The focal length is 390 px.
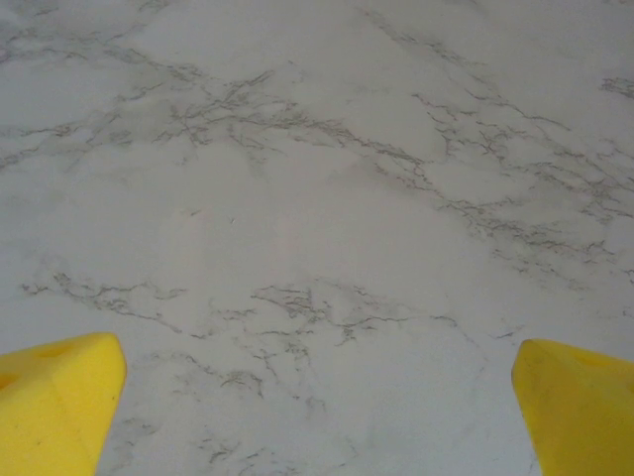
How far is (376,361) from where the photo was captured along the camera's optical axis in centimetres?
24.0

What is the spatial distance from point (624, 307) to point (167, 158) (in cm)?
32.6

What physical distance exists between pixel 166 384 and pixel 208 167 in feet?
0.45

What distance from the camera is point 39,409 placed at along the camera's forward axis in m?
0.07

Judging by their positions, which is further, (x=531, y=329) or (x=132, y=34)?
(x=132, y=34)

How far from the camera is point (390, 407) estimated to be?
0.770 feet

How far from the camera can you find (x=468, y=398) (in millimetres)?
239

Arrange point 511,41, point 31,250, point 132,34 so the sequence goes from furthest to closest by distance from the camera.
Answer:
point 511,41 → point 132,34 → point 31,250

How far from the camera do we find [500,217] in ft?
0.88

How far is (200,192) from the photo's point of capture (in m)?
0.26

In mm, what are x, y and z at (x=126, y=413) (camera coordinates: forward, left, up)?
(222, 110, -102)

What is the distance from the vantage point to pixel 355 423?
23.1cm

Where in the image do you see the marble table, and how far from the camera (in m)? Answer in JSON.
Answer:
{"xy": [297, 198], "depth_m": 0.260}

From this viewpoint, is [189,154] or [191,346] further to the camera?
[189,154]

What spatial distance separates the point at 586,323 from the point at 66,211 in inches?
13.74

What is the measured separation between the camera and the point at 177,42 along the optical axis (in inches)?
11.00

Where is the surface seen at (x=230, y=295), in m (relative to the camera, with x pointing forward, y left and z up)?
(0.242, 0.053, -0.037)

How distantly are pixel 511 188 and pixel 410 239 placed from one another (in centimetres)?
8.6
